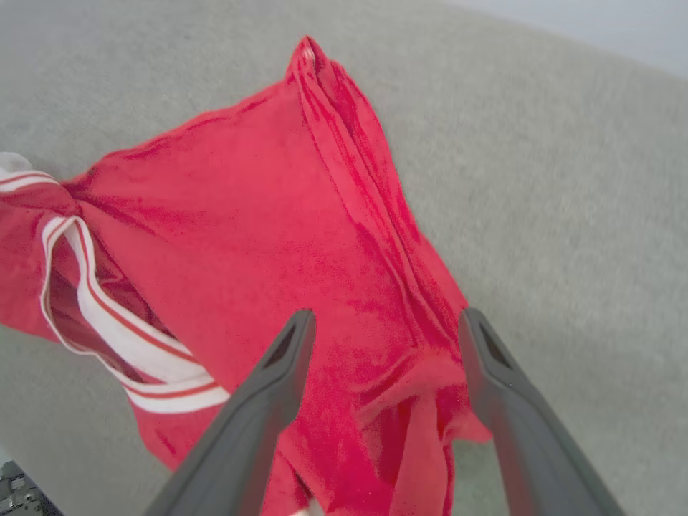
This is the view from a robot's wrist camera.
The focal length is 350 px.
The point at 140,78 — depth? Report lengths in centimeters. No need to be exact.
approximately 33 cm

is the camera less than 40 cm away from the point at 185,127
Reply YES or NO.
YES

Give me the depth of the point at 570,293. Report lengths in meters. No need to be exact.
approximately 0.20 m

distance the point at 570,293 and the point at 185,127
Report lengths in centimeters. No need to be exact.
approximately 30 cm

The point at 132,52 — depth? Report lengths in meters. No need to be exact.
approximately 0.35 m

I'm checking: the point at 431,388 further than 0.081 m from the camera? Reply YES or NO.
YES

